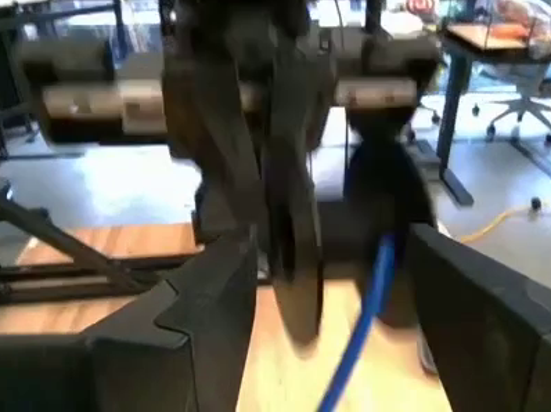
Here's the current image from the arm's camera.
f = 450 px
[request] Would moving the gripper 5 centimeters in its pointing direction leave it still before the dark round spool at (386,197)? (Y/N)
[reply] N
[request] is the gripper right of the dark round spool at (386,197)
(Y/N)
[reply] N
